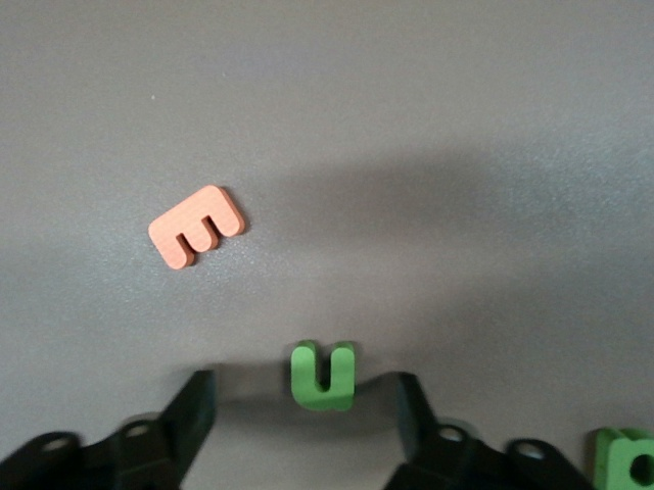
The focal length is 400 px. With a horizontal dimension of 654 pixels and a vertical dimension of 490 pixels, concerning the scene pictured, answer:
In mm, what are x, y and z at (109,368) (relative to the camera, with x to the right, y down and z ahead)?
(-88, 48, 157)

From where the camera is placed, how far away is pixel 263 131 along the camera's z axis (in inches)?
5.83

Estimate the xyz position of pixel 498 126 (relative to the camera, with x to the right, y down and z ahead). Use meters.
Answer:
(0.061, -0.045, 0.143)

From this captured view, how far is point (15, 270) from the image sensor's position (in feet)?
0.513

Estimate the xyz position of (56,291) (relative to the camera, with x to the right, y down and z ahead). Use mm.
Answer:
(-109, 17, 156)

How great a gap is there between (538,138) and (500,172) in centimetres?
1.8

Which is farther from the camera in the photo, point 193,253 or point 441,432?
point 193,253

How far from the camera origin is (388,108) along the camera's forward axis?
0.145 meters

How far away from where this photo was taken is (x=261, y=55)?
14.6 centimetres

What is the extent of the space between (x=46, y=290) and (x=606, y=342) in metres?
0.217

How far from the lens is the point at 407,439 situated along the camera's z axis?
13.5 centimetres

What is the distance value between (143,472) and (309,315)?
0.077 metres

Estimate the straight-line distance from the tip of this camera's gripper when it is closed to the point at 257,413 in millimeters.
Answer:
21

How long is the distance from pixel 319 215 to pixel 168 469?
0.304 feet

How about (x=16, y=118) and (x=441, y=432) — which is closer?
(x=441, y=432)

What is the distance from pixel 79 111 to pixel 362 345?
0.141 m

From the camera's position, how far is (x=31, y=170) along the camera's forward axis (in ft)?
0.504

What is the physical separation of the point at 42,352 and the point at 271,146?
0.407ft

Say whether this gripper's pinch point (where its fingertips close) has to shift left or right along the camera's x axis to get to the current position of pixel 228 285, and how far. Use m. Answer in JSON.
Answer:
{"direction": "left", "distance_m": 0.029}

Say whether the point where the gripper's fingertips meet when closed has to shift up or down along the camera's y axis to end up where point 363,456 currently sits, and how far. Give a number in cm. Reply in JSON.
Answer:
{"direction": "down", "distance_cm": 1.9}

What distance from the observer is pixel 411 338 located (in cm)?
15.0

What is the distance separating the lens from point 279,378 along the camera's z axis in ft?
0.505

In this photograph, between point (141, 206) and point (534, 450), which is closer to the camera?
point (534, 450)

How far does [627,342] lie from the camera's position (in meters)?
0.146

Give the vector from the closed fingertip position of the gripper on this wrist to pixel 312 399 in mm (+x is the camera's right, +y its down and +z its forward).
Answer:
(4, -6, -18)
